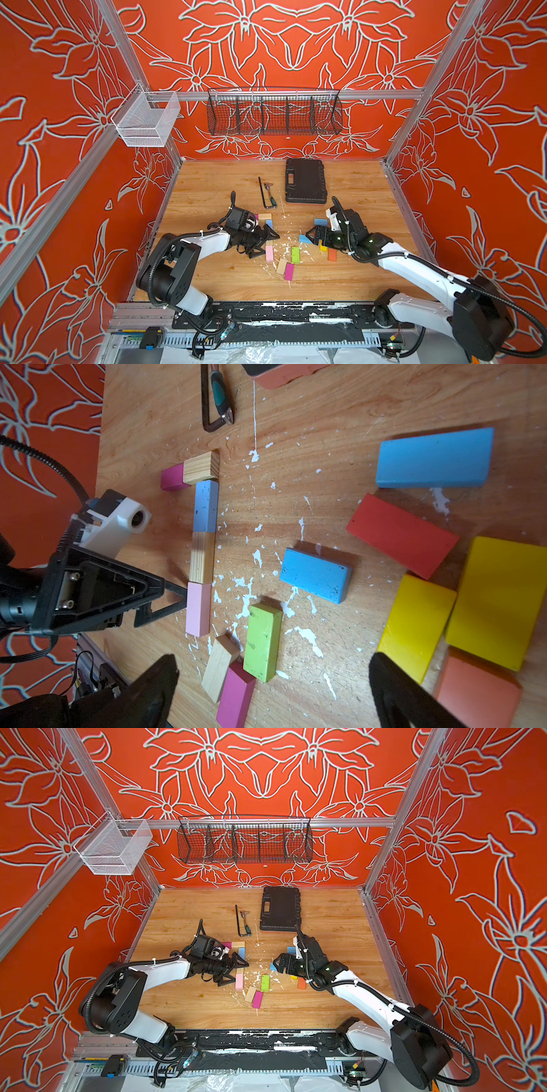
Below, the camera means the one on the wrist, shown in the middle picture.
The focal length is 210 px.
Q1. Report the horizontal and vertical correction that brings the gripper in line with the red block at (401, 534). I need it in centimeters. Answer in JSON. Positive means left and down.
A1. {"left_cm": -8, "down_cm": -3}

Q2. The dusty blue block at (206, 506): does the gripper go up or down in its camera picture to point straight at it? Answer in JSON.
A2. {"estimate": "up"}

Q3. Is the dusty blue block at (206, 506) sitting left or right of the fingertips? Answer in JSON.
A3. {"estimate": "left"}

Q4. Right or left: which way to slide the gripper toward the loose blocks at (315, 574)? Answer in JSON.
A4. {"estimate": "right"}

